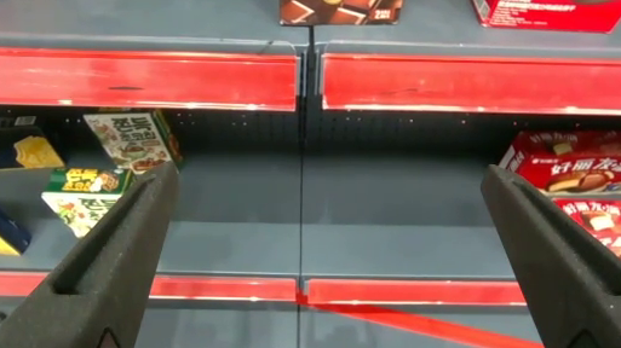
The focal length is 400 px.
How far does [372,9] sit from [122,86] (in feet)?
0.595

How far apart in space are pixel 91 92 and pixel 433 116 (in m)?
0.578

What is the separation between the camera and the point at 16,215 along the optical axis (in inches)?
24.46

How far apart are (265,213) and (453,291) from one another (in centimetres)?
32.3

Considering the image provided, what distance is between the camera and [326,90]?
275mm

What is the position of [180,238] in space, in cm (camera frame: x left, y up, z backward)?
(20.6, -10.3, -61.8)

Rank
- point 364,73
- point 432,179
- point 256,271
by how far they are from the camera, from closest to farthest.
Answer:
point 364,73 < point 256,271 < point 432,179

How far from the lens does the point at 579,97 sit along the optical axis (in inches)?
11.25

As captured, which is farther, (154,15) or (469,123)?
(469,123)

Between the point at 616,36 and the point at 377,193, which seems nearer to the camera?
the point at 616,36

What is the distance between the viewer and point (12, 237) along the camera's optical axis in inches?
22.00

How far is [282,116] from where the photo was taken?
0.712 metres

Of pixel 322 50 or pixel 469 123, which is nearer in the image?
pixel 322 50

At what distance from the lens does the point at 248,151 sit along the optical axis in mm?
734

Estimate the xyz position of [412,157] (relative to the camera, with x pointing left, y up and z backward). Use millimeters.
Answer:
(-189, 30, -740)

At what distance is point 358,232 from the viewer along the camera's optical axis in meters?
0.635

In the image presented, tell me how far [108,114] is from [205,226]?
22.1 centimetres

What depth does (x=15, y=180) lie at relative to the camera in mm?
664

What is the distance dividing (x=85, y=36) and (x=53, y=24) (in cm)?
3.2

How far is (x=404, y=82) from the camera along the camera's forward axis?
275mm

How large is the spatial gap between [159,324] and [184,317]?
60 millimetres

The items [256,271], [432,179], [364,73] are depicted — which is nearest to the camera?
[364,73]

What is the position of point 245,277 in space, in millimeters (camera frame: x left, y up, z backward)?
(99, -156, -585)
